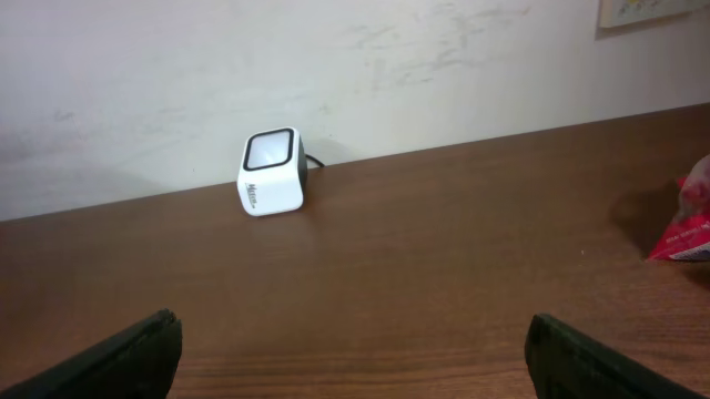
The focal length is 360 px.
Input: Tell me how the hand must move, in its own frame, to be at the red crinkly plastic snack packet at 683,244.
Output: 10.7 in right; 3.4 in down; 7.2 in forward
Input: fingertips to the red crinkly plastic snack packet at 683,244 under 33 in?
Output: yes
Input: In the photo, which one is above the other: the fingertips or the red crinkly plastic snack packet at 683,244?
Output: the red crinkly plastic snack packet at 683,244
